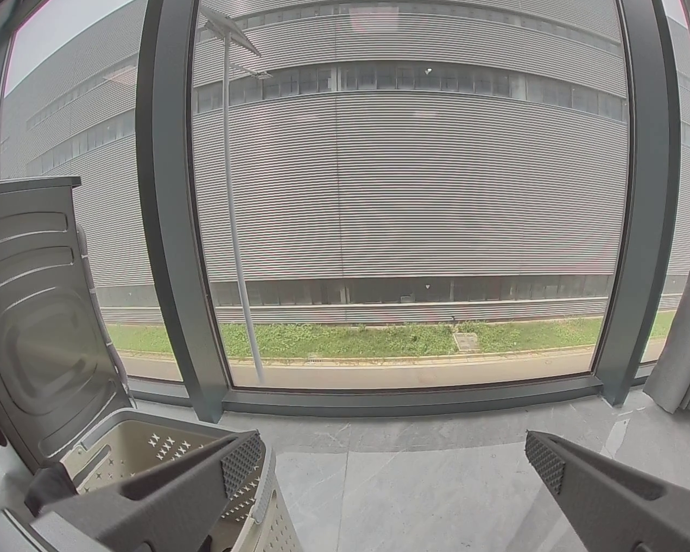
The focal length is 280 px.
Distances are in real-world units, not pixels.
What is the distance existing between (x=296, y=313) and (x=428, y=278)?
0.421m

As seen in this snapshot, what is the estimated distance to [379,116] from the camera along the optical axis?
700mm

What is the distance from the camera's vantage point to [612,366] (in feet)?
2.320

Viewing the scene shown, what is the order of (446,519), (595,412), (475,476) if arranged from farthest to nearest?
(595,412)
(475,476)
(446,519)

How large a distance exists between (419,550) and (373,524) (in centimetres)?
12.4

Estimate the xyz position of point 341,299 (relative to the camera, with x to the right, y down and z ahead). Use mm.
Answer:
(-11, 71, 857)

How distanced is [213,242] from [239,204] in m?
0.151

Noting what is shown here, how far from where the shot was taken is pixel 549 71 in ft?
1.932

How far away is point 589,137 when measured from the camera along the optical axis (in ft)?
2.045

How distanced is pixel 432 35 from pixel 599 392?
134.2 cm

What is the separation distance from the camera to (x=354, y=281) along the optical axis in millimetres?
837

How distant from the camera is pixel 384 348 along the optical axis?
0.889 meters

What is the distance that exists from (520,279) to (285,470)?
90.8cm

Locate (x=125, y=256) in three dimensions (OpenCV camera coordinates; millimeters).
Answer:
(-799, -78, 902)

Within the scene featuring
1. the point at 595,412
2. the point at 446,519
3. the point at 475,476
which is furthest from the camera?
the point at 595,412

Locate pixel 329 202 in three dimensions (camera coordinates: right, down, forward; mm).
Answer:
(-46, -204, 781)

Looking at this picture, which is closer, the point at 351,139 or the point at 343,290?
the point at 351,139

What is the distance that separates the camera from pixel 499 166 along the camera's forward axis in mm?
696

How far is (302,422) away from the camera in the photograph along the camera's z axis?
87.8 centimetres

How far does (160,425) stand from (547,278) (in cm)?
108.6

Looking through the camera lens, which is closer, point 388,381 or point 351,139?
point 351,139

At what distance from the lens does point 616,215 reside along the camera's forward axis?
2.201 ft

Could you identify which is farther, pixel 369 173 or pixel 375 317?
pixel 375 317
